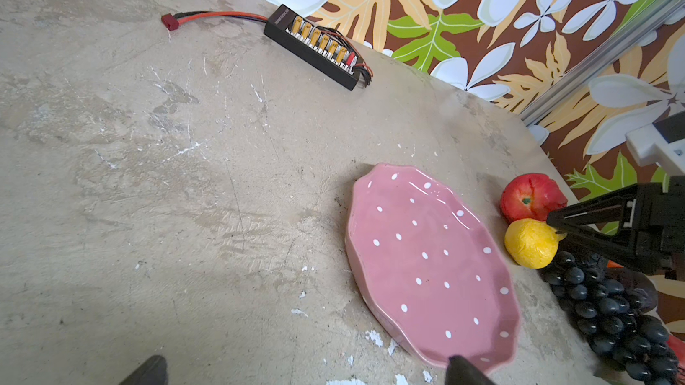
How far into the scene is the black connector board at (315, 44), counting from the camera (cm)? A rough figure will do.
Approximately 39cm

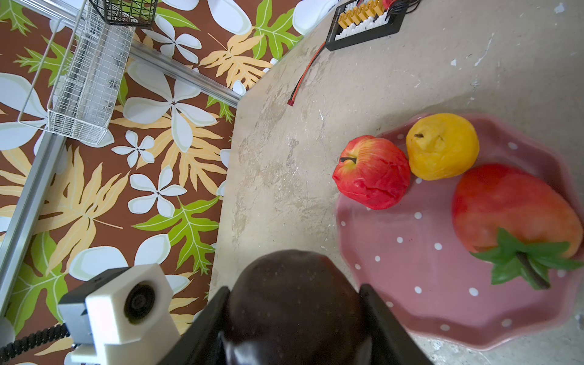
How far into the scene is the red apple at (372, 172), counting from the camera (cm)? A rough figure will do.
Approximately 19cm

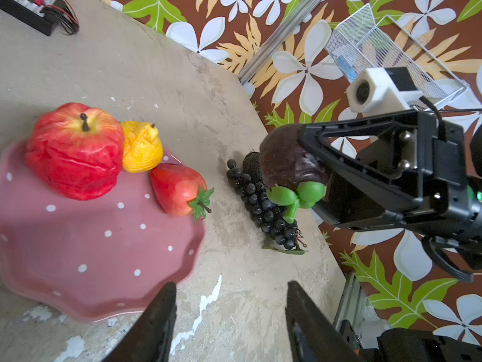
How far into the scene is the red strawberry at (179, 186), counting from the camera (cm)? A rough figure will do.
Approximately 23cm

